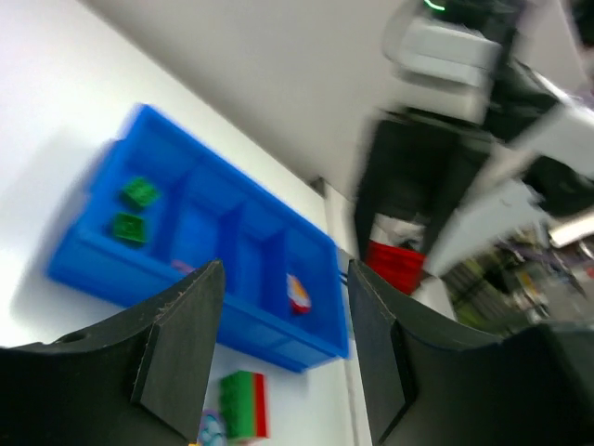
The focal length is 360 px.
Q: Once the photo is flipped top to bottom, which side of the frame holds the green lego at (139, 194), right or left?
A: left
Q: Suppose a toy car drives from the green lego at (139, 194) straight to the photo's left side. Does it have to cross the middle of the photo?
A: no
